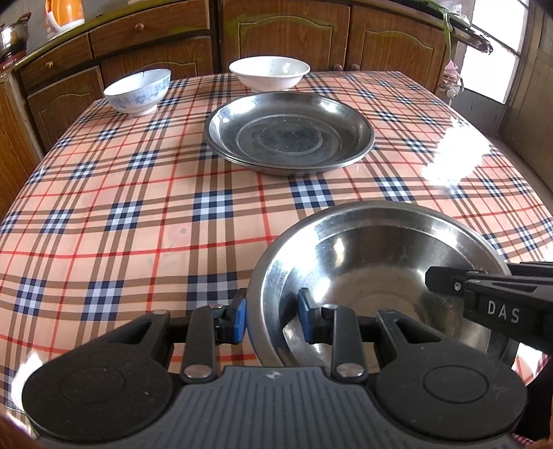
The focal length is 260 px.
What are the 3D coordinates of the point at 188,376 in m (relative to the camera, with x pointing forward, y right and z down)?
(0.058, -0.023, 0.037)

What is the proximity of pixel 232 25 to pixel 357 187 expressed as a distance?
0.641 meters

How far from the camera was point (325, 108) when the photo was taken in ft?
1.163

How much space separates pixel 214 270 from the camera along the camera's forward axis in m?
0.208

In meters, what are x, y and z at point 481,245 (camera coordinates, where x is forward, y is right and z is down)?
(0.141, 0.148, 0.007)

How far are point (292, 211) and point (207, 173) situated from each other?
0.114 meters

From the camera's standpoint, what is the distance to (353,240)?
192mm

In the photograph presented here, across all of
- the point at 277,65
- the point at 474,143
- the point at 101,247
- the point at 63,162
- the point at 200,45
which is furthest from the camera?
the point at 200,45

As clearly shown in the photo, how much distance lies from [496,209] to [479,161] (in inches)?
5.10

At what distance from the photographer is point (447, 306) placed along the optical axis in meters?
0.160

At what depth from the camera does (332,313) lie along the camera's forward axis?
10.6 centimetres

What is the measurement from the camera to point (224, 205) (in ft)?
0.837

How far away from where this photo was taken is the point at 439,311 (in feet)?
0.535

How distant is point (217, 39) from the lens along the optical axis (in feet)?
1.937

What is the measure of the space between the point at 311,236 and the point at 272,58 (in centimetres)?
48.0

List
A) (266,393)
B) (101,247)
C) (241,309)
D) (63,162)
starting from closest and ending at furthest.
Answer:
(266,393) < (241,309) < (101,247) < (63,162)

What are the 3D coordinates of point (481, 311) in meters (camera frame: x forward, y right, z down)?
(0.093, 0.102, 0.037)

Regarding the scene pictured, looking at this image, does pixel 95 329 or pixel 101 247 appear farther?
pixel 101 247

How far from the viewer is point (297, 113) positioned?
36.5 centimetres

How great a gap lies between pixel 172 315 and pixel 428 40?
1.011 m

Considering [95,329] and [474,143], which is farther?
[474,143]

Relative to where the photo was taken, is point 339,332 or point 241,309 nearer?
point 339,332

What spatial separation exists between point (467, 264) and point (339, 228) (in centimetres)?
10.5
